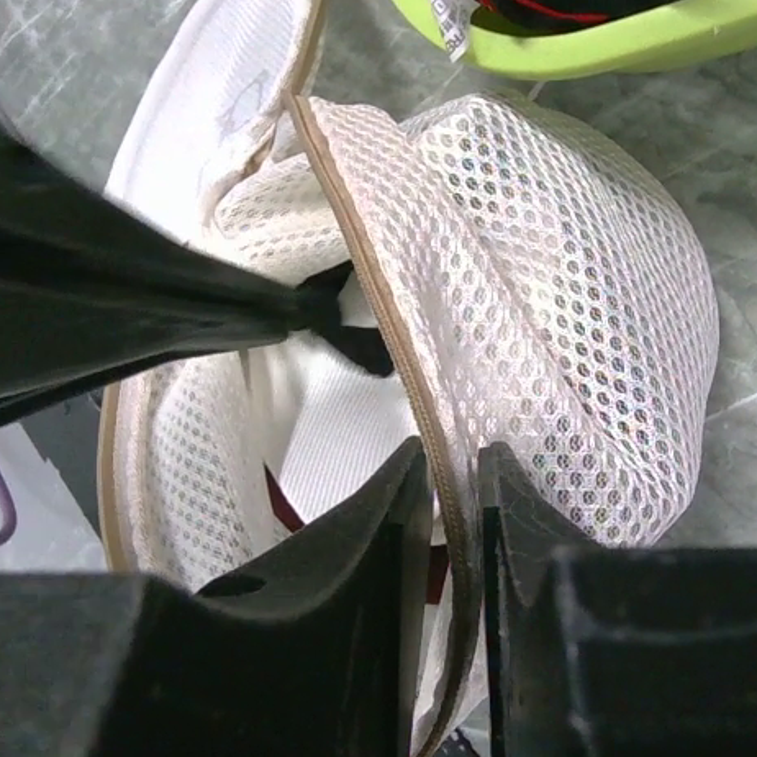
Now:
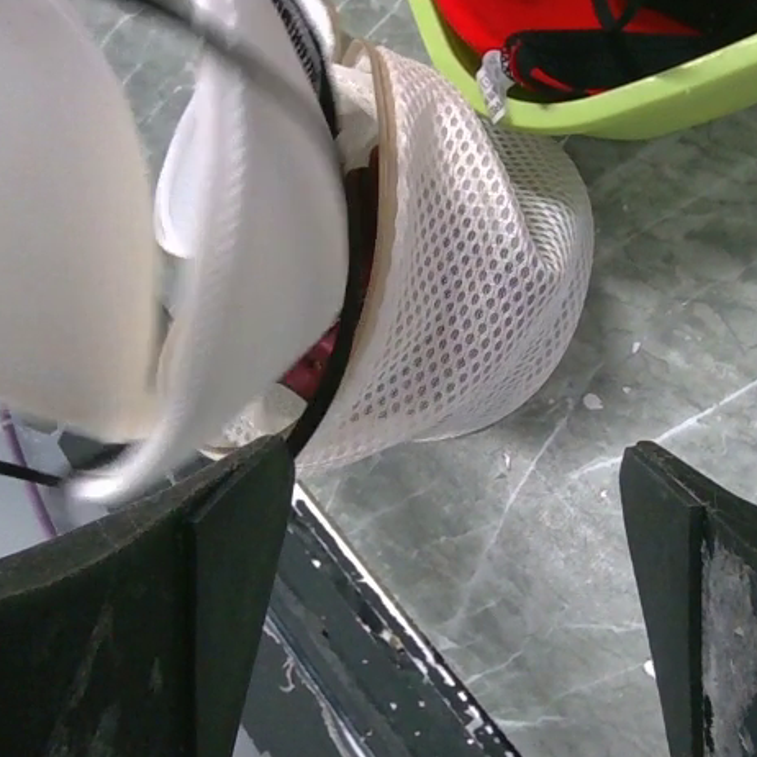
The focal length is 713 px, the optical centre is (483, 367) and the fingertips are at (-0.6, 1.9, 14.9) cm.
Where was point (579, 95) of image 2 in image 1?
[567, 27]
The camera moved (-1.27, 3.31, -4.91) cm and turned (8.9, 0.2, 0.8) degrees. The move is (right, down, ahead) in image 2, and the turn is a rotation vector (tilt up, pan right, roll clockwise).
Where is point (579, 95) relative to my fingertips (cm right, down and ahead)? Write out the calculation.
In image 1: (567, 27)
Lens distortion: small
Corrected for the turn = (567, 27) rotated by (-8.9, -0.2, -0.8) degrees = (556, 154)
Parallax in y = 154 - 95 = 59 px
Pixels from centre = 154 - 367 = -213 px
Depth = (focal length * move down - pixels from centre * move ahead) / parallax = (713 * 3.31 - (-213) * (-4.91)) / 59 = (2360.03 - 1045.83) / 59 = 1314.2 / 59 = 22.3 cm
Right of the camera = (x - centre x) * depth / focal length = (579 - 483) * 22.3 / 713 = 3.0 cm
Down from the camera = (y - centre y) * depth / focal length = (95 - 367) * 22.3 / 713 = -8.5 cm
Offset = (right, down, depth) - fingertips = (3.0, -8.5, 22.3) - (-0.6, 1.9, 14.9) = (3.6, -10.4, 7.4) cm
Would the fingertips close on that exact spot? no
